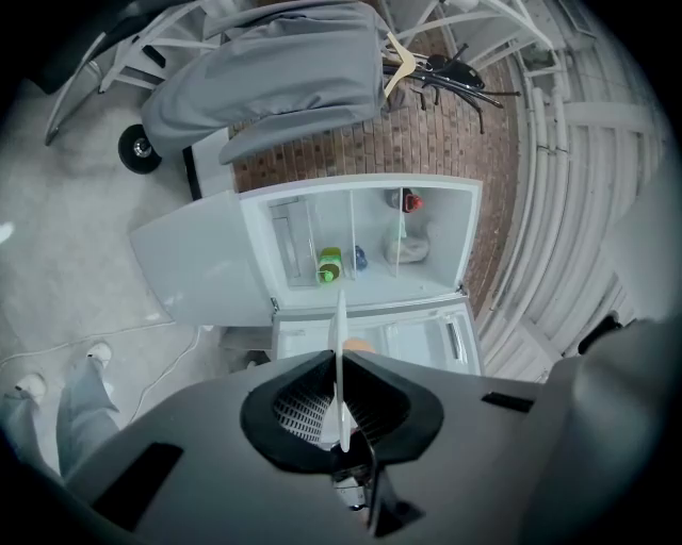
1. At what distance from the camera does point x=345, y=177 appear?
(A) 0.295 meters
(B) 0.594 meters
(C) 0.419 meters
(C) 0.419 meters
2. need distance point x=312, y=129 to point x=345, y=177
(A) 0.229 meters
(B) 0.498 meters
(A) 0.229 meters
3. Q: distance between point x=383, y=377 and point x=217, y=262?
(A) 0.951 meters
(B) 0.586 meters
(B) 0.586 meters
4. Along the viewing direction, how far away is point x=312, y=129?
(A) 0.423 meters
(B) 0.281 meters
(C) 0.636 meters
(A) 0.423 meters
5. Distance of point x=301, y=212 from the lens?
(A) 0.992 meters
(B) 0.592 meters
(B) 0.592 meters
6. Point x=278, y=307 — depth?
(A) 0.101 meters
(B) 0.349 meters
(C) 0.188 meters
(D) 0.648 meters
(D) 0.648 meters
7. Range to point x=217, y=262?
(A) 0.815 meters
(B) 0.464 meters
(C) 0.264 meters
(B) 0.464 meters
